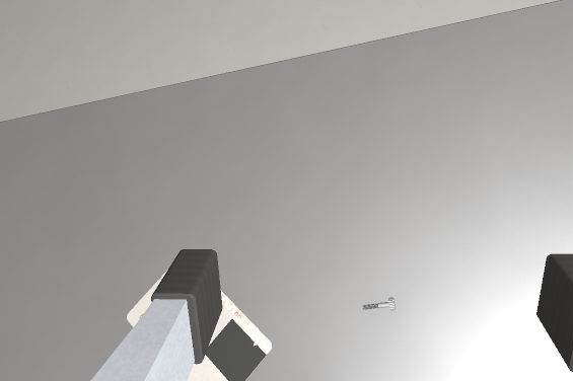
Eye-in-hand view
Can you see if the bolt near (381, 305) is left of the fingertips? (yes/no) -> No.
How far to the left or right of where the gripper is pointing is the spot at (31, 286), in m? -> Left: 0.222 metres.
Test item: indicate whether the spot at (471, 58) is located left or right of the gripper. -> Right.
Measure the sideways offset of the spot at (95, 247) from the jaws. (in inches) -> Left: 7.1 inches.
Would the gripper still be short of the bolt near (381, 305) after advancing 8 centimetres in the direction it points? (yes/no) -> Yes.
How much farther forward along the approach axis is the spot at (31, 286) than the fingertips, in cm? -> 15.1 centimetres.
